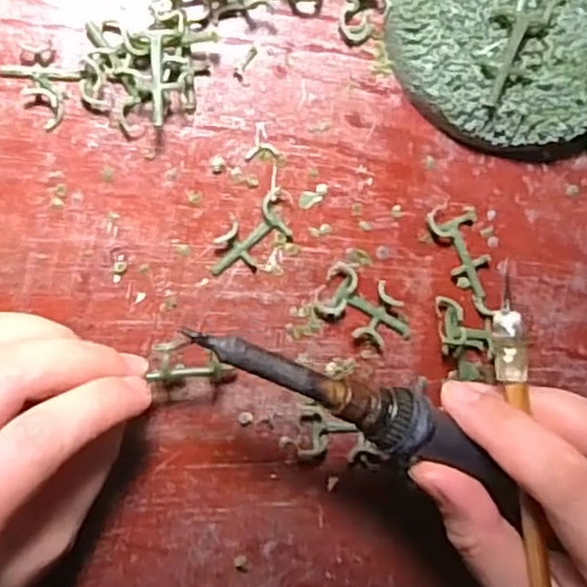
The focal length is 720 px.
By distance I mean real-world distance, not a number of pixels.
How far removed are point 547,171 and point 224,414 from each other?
0.168m

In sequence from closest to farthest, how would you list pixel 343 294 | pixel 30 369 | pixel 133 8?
pixel 30 369 < pixel 133 8 < pixel 343 294

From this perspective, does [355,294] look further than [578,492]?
Yes

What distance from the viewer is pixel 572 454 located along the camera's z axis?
226 mm

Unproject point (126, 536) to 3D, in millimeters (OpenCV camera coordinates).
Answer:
(-69, 98, 300)

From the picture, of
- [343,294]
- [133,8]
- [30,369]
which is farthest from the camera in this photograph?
[343,294]

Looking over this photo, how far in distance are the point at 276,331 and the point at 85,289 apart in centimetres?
7.8

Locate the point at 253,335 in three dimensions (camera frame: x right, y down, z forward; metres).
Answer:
(-0.017, 0.016, 0.293)

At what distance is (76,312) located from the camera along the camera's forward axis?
0.279 m

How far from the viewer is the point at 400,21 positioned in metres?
0.267

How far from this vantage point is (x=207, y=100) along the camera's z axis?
273 millimetres

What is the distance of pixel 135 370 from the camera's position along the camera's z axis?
25.6cm

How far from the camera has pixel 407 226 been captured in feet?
0.974

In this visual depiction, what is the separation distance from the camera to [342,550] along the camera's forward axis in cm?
31.9

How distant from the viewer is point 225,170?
279mm

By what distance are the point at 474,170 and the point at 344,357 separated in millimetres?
94

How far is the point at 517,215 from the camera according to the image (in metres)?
0.304

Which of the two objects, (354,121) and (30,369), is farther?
(354,121)

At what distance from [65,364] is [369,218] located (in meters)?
0.133

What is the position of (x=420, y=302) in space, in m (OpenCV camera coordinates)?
(0.052, 0.003, 0.304)

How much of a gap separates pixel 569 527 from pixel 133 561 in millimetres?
171

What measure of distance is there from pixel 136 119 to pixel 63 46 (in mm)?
38

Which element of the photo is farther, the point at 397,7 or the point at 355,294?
the point at 355,294
